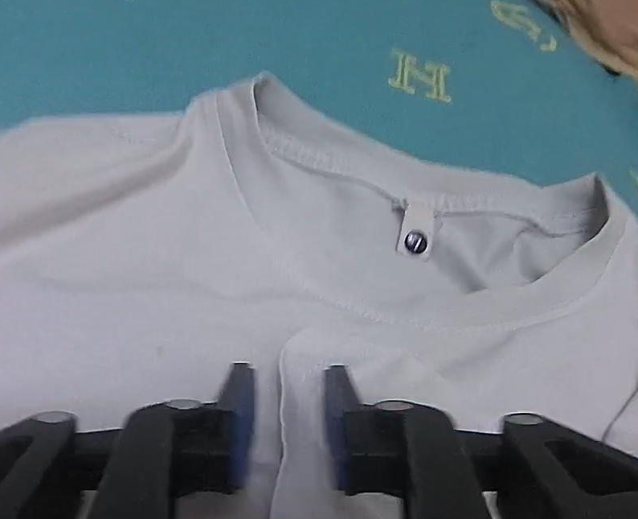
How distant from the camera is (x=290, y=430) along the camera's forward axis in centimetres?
16.1

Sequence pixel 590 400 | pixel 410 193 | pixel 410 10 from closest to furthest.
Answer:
pixel 590 400 → pixel 410 193 → pixel 410 10

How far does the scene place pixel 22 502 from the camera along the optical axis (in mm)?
67

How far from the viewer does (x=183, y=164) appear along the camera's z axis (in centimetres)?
23.2

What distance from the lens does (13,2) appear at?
0.29 meters

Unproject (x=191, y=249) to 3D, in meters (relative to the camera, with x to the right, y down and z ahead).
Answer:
(-0.045, -0.003, 0.210)

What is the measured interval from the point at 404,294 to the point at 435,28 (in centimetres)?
27.7

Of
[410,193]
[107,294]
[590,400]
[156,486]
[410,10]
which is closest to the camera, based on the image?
[156,486]

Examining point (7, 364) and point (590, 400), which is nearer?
point (7, 364)

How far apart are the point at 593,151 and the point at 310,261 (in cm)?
27.1

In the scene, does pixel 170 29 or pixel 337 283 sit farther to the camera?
pixel 170 29

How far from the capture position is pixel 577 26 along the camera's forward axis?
1.958ft

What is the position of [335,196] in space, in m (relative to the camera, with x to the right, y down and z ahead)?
(0.007, -0.027, 0.257)

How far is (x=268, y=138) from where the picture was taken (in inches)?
9.98

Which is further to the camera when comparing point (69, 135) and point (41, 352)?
point (69, 135)

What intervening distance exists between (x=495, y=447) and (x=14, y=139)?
201 mm

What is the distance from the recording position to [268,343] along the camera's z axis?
0.606ft

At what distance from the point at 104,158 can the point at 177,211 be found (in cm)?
3.6

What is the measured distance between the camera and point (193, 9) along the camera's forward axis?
0.34 metres

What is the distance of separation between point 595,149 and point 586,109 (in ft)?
0.21

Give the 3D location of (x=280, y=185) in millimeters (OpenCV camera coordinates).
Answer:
(-16, -30, 246)

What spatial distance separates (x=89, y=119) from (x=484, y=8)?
0.39m

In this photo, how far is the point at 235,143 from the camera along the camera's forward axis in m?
0.24
